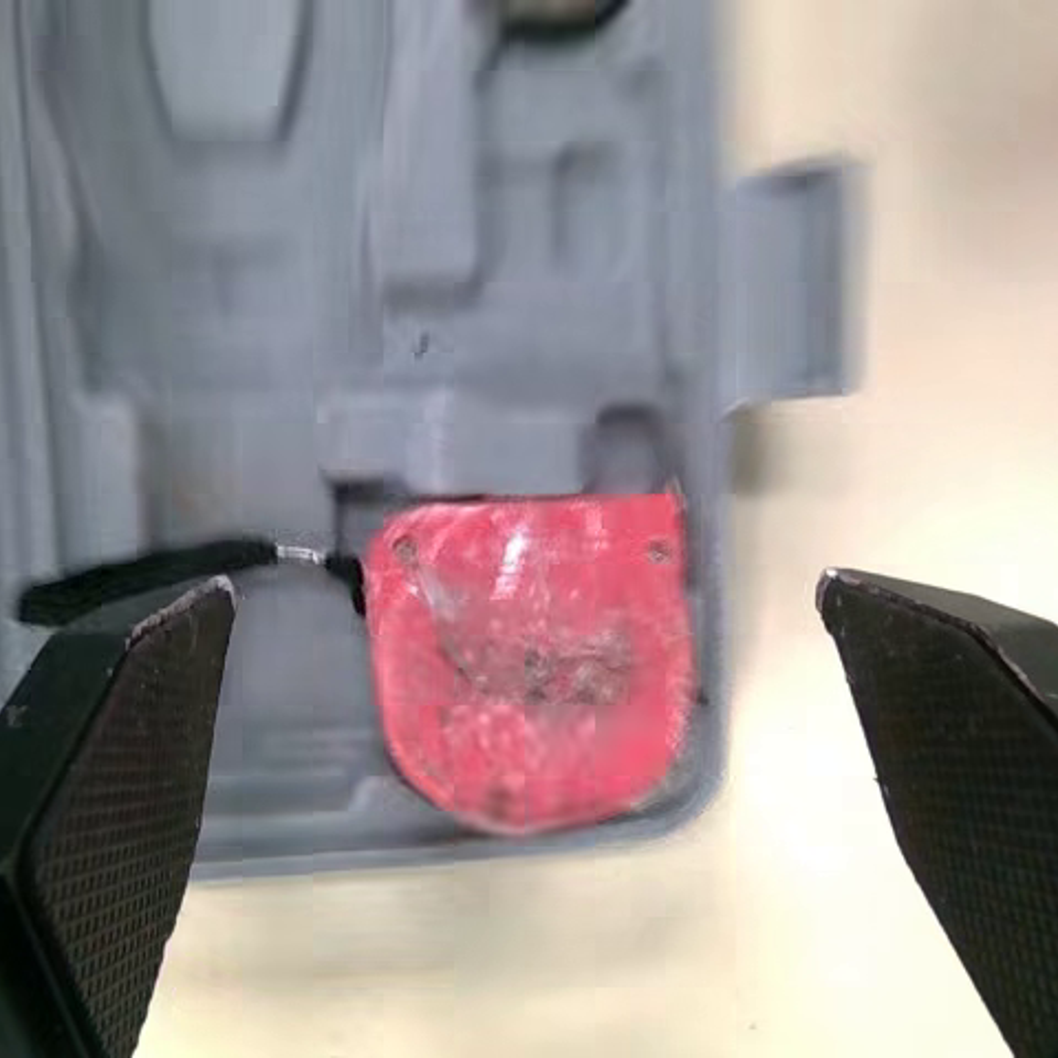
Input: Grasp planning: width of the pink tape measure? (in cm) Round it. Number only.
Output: 6
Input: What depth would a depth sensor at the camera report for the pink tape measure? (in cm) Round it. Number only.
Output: 15
